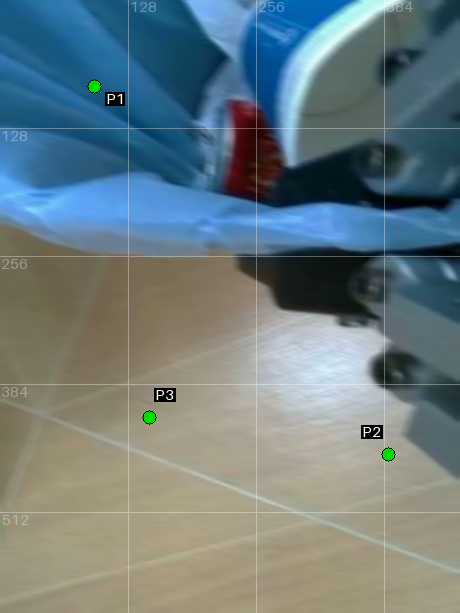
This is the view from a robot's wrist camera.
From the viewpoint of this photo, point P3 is 14.4 in away.
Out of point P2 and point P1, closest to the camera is point P1.
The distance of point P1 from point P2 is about 11.1 in.
